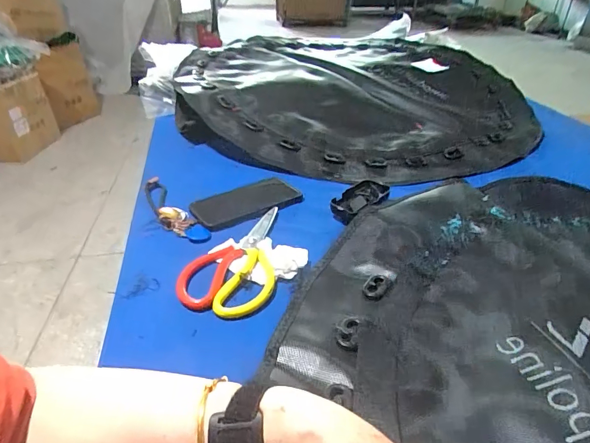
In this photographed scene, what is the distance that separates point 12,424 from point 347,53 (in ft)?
4.100

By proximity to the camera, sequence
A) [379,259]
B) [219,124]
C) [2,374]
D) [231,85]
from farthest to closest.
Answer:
[231,85], [219,124], [379,259], [2,374]

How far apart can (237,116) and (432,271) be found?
0.509m

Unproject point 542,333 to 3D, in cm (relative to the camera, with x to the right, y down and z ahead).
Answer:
(23.9, 10.8, 38.4)

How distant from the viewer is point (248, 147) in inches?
30.49

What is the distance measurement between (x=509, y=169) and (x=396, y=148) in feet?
0.701

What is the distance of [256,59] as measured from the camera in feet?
3.771

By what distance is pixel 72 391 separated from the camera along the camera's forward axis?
29.8 cm

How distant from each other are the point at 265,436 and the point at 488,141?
2.562 ft

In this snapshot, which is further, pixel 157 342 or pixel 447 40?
pixel 447 40

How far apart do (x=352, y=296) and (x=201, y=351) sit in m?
0.171

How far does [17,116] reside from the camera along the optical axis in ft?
7.840

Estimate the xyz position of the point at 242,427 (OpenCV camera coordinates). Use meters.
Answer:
(-0.033, 0.129, 0.253)

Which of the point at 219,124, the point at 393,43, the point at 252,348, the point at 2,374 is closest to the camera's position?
the point at 2,374

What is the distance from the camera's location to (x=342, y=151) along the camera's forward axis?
0.785m

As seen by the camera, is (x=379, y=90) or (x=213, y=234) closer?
(x=213, y=234)

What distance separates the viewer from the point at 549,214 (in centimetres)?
58.7

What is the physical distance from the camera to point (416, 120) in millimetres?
928

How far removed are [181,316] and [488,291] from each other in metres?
0.337

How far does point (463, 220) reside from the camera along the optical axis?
541 mm

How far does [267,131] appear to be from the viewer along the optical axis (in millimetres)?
796

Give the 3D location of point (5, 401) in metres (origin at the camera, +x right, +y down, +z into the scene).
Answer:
(-0.183, 0.114, 0.261)

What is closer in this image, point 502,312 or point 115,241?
point 502,312
